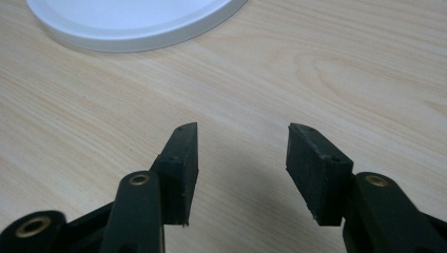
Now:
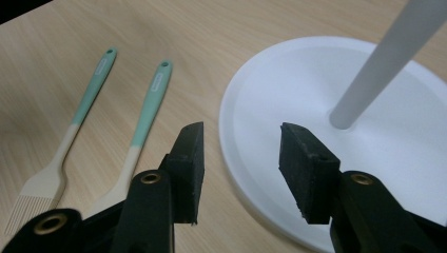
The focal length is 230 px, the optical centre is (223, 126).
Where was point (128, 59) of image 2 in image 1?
out of view
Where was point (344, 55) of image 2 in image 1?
out of view
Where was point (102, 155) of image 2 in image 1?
out of view
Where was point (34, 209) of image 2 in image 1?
out of view
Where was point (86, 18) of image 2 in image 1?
out of view
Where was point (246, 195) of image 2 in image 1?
[49, 26]
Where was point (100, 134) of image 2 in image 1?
out of view
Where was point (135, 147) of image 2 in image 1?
out of view
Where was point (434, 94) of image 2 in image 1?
out of view
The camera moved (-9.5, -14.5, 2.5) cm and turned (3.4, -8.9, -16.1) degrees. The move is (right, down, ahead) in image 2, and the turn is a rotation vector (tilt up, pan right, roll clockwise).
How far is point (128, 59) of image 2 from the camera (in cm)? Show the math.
Match in image 1: out of view, so can't triangulate
Estimated depth ≈ 26.5 cm
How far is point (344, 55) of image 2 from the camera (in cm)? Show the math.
Match in image 1: out of view, so can't triangulate
Estimated depth ≈ 23.0 cm
